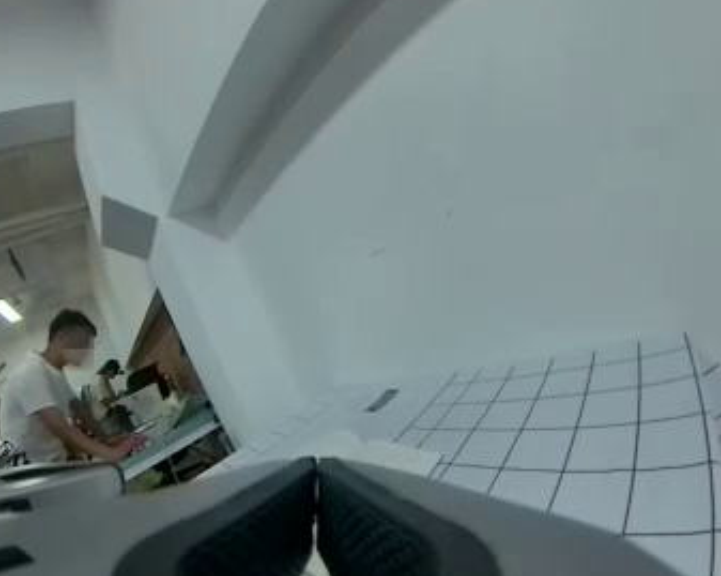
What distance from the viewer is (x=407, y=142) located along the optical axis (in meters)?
0.523

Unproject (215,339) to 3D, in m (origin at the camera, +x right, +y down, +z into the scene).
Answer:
(-0.442, 0.157, 0.917)

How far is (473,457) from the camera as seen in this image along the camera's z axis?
0.350 metres

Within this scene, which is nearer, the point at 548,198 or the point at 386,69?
the point at 548,198

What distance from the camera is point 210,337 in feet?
2.988

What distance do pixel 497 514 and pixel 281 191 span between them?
0.782 metres

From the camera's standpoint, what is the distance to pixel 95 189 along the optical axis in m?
0.858

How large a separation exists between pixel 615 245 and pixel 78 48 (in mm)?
1791

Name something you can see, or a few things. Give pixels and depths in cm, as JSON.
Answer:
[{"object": "grid cloth", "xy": [593, 416], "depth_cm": 31.3}]

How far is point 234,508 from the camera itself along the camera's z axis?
0.063 metres

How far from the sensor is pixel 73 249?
312.5cm

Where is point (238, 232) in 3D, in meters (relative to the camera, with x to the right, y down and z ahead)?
(-0.373, -0.174, 0.946)

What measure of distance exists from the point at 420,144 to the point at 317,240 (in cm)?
32.8

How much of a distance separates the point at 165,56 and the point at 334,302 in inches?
30.09

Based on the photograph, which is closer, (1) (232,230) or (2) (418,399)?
(2) (418,399)

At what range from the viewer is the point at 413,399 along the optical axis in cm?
58.3

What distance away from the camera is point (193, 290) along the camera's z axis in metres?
0.914

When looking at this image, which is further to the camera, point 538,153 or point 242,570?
point 538,153
